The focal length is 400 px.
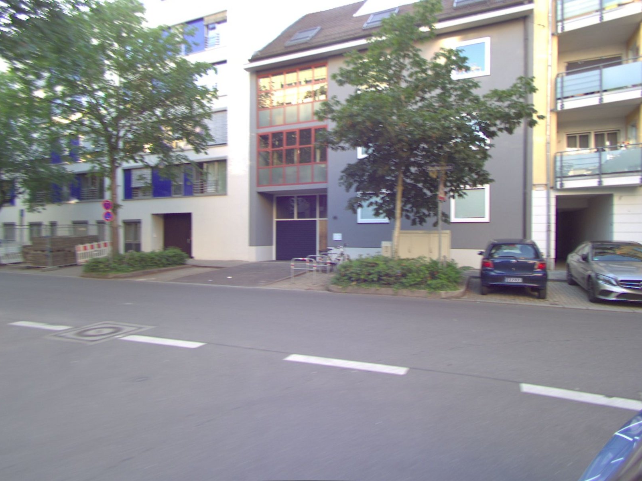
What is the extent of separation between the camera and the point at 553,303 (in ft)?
32.1

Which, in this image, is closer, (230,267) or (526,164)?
(526,164)

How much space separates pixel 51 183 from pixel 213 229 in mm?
9603

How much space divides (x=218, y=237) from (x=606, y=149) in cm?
1753

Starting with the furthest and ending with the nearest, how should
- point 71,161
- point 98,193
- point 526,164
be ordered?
point 98,193
point 71,161
point 526,164

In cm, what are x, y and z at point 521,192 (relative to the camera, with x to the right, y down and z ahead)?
(786, -183, 1590)

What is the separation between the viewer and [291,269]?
16.8 meters

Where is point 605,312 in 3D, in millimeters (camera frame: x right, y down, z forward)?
(6001, 1455, 8629)

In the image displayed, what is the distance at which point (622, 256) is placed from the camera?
423 inches

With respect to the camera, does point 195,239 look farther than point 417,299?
Yes

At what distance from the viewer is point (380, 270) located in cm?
1160

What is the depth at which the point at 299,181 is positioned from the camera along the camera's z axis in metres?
19.8

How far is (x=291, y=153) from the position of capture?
24.5m

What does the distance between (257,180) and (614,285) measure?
51.2ft

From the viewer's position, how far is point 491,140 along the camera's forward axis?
53.5ft

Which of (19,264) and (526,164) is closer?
(526,164)

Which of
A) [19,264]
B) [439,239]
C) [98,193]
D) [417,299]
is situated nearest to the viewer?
[417,299]

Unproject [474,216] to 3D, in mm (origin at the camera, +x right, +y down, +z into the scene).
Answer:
(6301, -955, 16655)

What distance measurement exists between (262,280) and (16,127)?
16850 millimetres

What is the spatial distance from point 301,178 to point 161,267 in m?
7.72

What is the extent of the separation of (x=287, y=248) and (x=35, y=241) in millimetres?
12687

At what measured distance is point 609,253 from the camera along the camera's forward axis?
12546 millimetres

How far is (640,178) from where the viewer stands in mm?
13831
